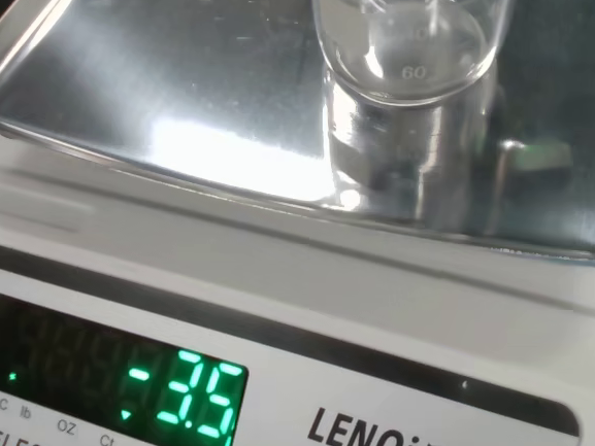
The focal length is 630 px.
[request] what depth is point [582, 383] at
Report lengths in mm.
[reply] I'd estimate 140 mm.
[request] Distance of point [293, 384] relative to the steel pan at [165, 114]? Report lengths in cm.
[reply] Just about 8.1 cm.
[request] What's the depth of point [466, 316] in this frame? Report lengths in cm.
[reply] 15.1 cm or so.
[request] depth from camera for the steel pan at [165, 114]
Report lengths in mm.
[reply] I'd estimate 175 mm.
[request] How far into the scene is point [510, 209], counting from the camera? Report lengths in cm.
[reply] Estimated at 14.8 cm.
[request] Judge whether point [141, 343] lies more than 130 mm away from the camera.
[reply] Yep
